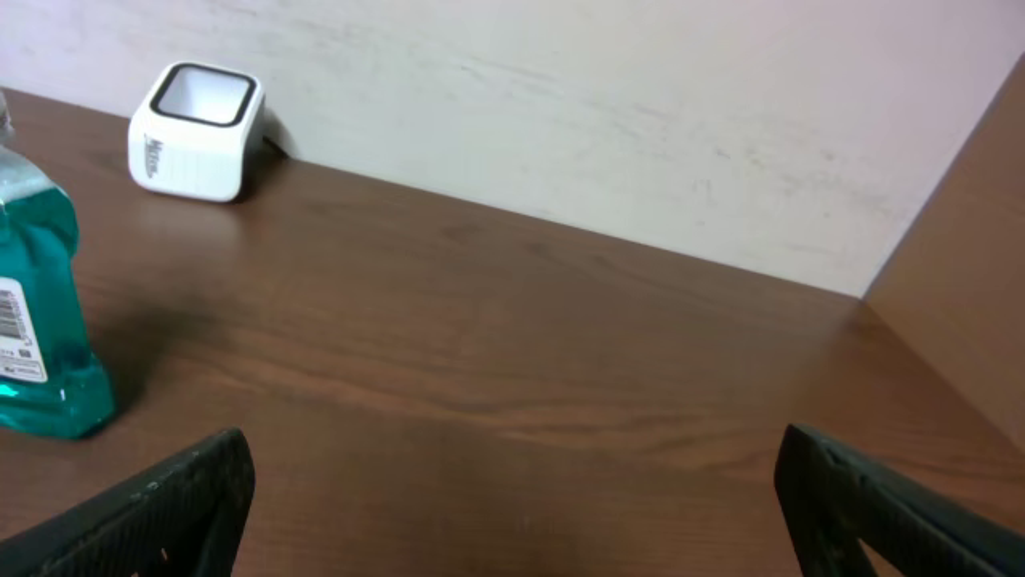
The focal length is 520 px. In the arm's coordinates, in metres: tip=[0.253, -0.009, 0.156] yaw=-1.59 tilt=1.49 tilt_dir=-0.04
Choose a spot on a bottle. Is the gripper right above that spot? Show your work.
Bottle: pixel (55, 383)
Spot straight below the gripper: below the picture
Offset right in the picture ≈ -0.175 m
Offset up in the picture ≈ 0.107 m
Picture right, in the arm's axes = (cos(yaw), sin(yaw)) = (cos(-1.59), sin(-1.59)) = (-0.019, -1.000)
Picture up, in the arm's axes = (-sin(yaw), cos(yaw)) = (1.000, -0.019)
Move = offset right · picture right + offset up · picture up = -0.175 · (-0.019, -1.000) + 0.107 · (1.000, -0.019) = (0.110, 0.173) m
Goal = tip + move = (0.253, -0.009) + (0.110, 0.173) = (0.363, 0.164) m
Distance to move = √(0.110² + 0.173²) = 0.205 m
Lined up (within 0.02 m)? 0.205 ≥ 0.02, so no
